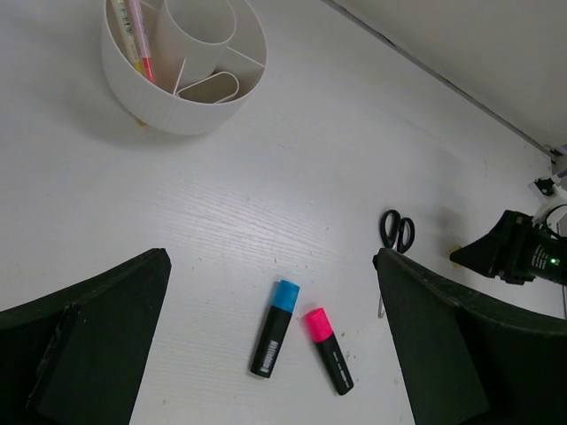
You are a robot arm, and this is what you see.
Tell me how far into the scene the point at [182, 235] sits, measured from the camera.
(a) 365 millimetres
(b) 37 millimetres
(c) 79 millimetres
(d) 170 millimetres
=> a
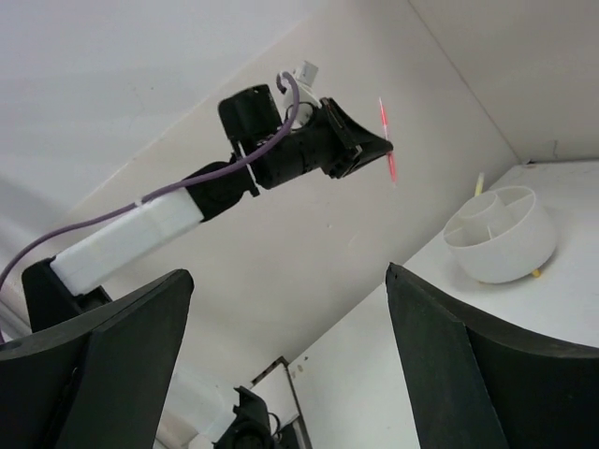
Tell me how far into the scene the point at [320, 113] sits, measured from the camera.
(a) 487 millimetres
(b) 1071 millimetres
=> a
